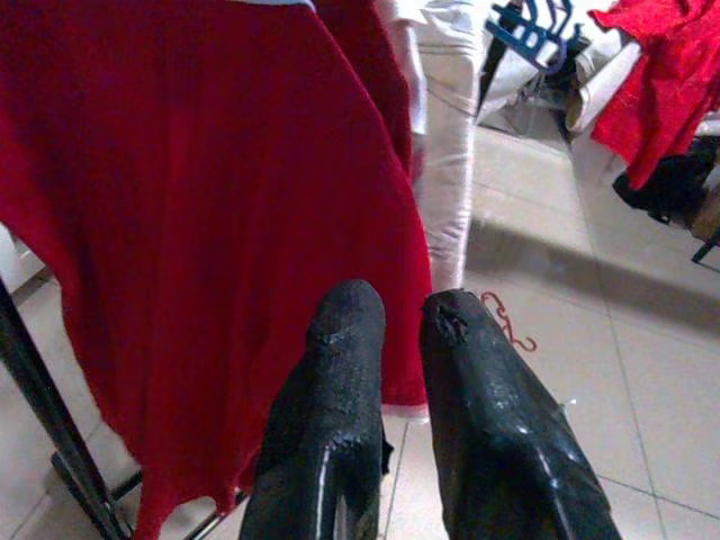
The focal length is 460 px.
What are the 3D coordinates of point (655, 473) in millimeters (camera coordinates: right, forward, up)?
(659, 1026, -454)

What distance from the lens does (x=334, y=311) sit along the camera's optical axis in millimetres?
81

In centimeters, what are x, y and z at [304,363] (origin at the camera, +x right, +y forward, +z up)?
(-0.9, 7.0, -1.4)

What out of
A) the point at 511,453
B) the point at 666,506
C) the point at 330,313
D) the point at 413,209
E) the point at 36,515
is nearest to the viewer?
the point at 511,453

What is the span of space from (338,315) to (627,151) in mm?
889

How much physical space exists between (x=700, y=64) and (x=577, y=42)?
0.643ft

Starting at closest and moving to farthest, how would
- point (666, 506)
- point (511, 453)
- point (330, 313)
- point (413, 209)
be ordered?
point (511, 453)
point (330, 313)
point (413, 209)
point (666, 506)

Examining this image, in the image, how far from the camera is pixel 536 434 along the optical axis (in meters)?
0.06

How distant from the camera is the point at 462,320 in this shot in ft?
0.25

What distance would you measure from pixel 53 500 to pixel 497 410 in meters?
0.90

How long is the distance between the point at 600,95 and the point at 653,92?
89 millimetres

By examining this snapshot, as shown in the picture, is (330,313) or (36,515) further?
(36,515)

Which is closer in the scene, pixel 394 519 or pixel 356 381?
pixel 356 381

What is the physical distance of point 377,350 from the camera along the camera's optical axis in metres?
0.08

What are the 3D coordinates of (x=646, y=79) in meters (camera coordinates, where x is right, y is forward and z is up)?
(0.485, 0.777, 0.328)

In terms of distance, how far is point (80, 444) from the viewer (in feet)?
1.50

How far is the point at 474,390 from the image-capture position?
6.4cm

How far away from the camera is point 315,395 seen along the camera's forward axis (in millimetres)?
63

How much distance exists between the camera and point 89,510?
701mm

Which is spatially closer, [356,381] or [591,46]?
[356,381]

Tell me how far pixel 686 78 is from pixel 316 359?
940 millimetres

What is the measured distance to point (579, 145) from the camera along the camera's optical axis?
2.733 ft
